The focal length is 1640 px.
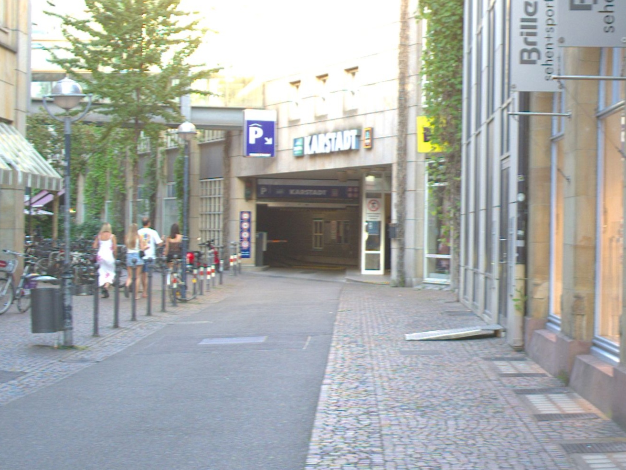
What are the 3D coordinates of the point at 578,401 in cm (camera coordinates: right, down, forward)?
(228, 142, 1400)

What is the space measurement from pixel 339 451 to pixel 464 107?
2257 cm

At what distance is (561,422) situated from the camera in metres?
12.5

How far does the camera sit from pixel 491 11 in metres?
28.7

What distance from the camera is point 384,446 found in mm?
11390

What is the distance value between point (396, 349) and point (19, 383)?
5192mm

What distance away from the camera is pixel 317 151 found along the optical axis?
50099mm

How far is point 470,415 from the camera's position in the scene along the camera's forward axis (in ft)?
42.4

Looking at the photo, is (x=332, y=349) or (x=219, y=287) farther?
(x=219, y=287)

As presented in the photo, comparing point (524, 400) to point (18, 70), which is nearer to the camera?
point (524, 400)

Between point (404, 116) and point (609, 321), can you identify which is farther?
point (404, 116)

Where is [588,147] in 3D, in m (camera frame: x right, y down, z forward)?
(2.59, -0.81, 15.28)

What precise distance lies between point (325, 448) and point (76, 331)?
426 inches

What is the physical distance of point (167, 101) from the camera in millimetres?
40297

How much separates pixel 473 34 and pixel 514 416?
69.3ft

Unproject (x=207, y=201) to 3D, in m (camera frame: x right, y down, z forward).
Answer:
(-4.00, -1.26, 62.08)

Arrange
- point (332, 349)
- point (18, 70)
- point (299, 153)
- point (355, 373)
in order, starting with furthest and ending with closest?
point (299, 153), point (18, 70), point (332, 349), point (355, 373)

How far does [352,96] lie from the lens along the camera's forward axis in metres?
47.6

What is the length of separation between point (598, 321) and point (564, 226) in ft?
13.0

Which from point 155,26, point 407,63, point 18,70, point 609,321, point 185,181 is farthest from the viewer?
point 185,181

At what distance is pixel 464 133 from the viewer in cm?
3333

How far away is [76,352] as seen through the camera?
20.9 meters

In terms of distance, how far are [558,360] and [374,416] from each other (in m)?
4.86
